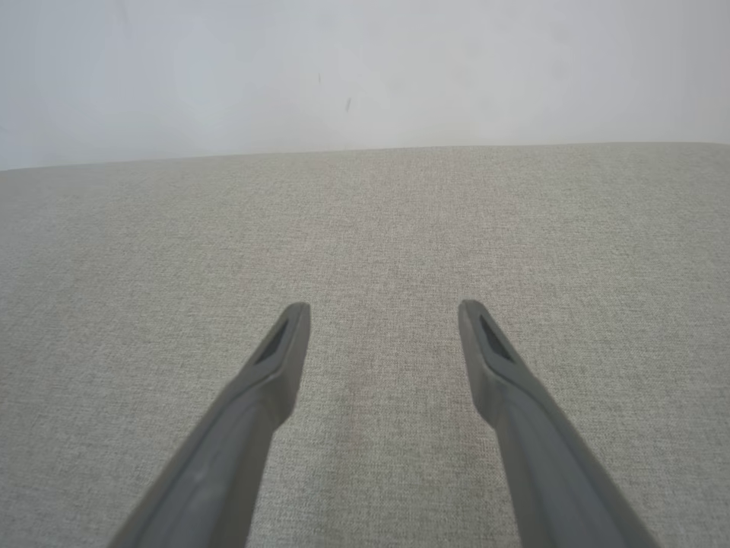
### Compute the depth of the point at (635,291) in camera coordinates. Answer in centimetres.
19

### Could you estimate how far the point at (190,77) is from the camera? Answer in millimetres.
533

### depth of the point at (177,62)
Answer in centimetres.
52

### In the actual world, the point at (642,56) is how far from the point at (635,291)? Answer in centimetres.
40

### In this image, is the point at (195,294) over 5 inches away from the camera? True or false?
True

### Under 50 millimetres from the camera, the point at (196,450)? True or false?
False

